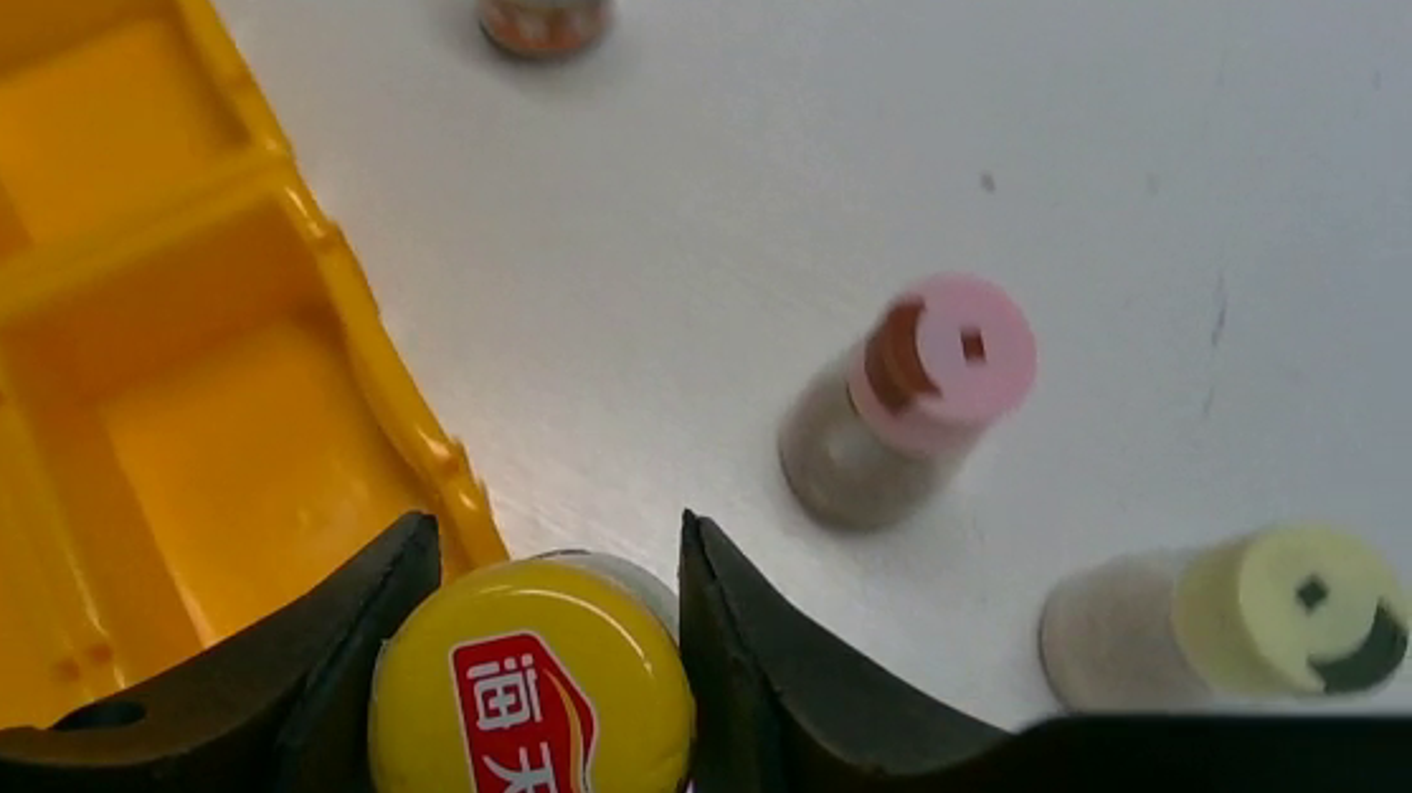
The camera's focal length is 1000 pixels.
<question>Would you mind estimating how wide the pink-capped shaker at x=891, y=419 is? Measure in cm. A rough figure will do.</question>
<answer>5cm</answer>
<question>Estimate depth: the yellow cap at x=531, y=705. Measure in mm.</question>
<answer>97mm</answer>
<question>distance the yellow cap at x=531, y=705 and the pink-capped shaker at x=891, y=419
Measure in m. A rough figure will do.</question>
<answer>0.22m</answer>
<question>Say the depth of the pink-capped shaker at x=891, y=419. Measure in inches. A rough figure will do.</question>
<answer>12in</answer>
